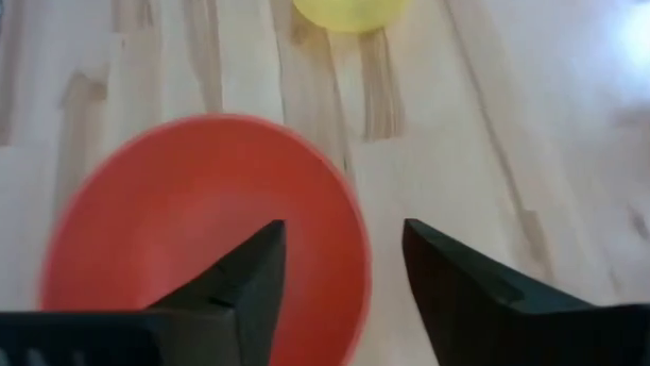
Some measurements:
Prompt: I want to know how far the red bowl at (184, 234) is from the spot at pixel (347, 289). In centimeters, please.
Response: ~11.0 centimeters

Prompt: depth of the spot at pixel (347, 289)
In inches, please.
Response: ~6.3 inches

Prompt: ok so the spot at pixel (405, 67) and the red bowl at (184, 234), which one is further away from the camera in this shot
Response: the spot at pixel (405, 67)

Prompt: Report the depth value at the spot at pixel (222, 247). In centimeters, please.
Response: ~21.2 centimeters

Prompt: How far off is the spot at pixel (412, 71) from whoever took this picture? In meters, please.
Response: ~0.255 meters

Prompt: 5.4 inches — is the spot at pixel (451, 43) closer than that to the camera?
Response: no

